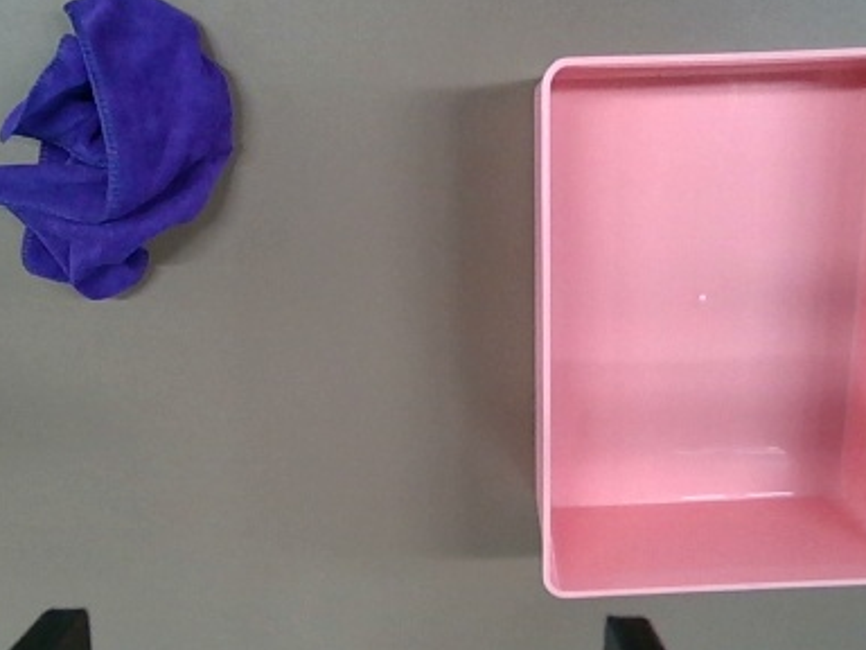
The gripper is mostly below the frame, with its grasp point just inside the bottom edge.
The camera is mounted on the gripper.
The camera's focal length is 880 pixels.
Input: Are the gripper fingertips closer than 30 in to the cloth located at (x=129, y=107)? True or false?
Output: true
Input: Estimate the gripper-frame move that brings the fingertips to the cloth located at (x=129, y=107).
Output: left by 6.1 in; up by 5.6 in; forward by 14.7 in
